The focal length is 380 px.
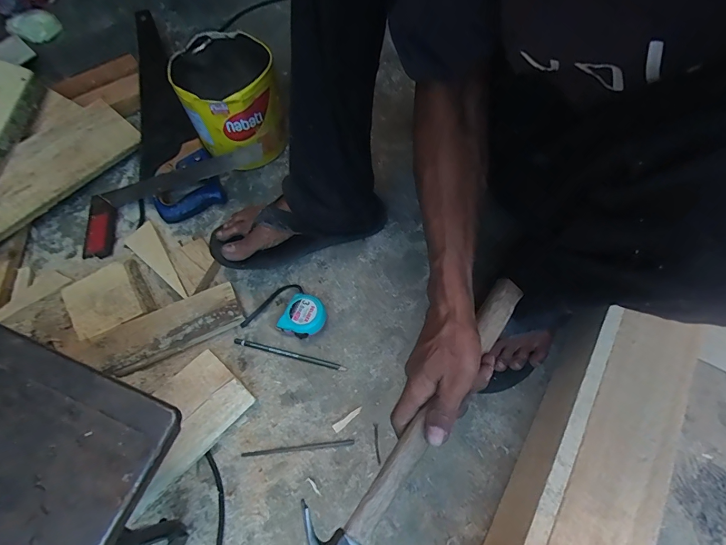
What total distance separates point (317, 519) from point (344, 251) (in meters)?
0.361

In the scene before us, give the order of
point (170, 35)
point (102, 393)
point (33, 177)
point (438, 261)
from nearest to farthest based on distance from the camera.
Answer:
point (102, 393)
point (438, 261)
point (33, 177)
point (170, 35)

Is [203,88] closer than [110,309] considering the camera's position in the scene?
No

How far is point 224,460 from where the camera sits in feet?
1.544

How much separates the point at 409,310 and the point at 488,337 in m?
0.178

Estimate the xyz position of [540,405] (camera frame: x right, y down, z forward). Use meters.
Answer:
(0.234, 0.176, 0.502)

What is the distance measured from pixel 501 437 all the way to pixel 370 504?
23.1 cm

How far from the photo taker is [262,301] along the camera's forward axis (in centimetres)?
56.5

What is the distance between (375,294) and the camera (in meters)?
0.574

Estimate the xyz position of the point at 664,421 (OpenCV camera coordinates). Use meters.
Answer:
(0.324, 0.161, 0.409)

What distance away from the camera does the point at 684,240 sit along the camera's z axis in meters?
0.182

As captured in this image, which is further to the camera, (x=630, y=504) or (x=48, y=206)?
(x=48, y=206)

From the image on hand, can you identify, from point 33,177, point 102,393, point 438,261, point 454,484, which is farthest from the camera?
point 33,177

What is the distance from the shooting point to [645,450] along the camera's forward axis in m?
0.397

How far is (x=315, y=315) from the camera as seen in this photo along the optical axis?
0.522 metres

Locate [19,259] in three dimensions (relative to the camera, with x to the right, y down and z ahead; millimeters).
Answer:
(-516, -19, 571)

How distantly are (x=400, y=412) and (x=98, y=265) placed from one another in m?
0.497

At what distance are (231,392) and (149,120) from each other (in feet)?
1.663

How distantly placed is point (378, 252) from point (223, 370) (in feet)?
0.930

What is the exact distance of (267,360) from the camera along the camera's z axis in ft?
1.731

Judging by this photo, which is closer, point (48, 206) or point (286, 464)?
point (286, 464)

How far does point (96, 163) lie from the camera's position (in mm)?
609

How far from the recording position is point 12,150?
1.852 feet
